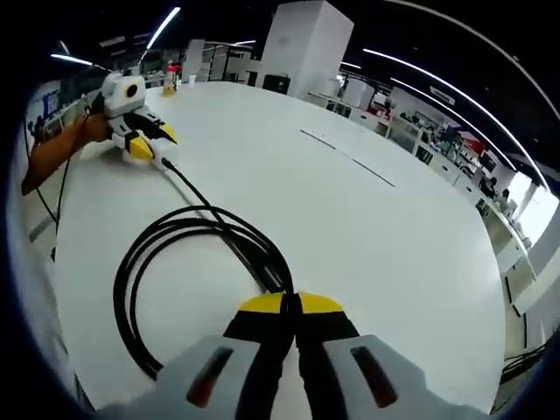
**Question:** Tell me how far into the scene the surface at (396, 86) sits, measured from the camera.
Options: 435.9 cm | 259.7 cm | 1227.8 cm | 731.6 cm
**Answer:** 435.9 cm

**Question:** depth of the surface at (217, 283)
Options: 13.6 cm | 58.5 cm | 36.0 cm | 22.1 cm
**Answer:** 13.6 cm

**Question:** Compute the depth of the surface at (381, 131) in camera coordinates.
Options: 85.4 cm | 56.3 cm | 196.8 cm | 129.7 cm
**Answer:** 196.8 cm

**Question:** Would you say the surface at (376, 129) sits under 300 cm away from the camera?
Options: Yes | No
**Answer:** Yes

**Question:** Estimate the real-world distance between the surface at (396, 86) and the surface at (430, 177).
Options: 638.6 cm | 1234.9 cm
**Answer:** 638.6 cm

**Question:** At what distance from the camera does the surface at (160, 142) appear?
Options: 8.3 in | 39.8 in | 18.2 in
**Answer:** 8.3 in

